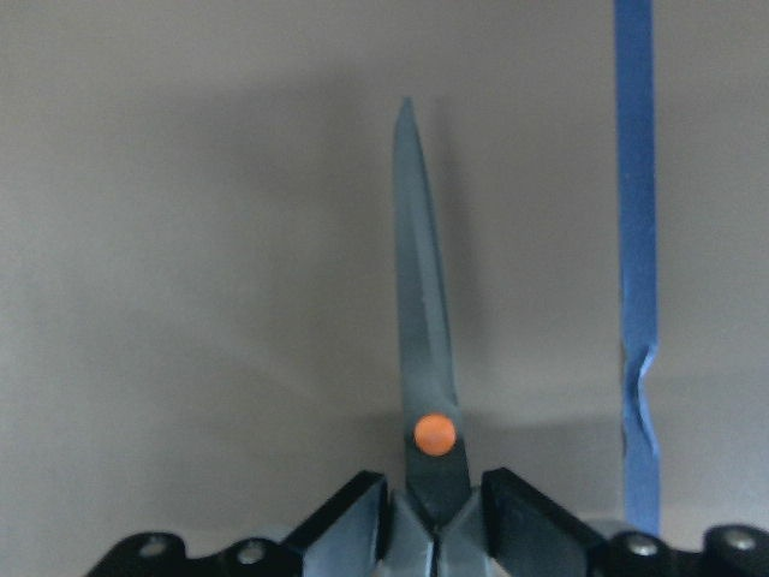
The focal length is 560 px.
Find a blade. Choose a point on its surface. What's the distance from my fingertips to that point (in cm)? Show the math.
Where the fingertips would meet: pixel (430, 490), depth ≈ 16.0 cm
Blade: pixel (436, 480), depth ≈ 13.7 cm
Forward = object depth - fingertip depth = 13.7 - 16.0 = -2.3 cm
Right of the fingertips ≈ 0.0 cm
Down from the fingertips ≈ -1.1 cm
Total distance = √(forward² + right² + down²) = √((-2.3)² + 0.0² + (-1.1)²) = 2.5 cm
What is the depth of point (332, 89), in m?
0.144
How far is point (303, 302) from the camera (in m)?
0.149
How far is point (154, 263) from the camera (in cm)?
14.7
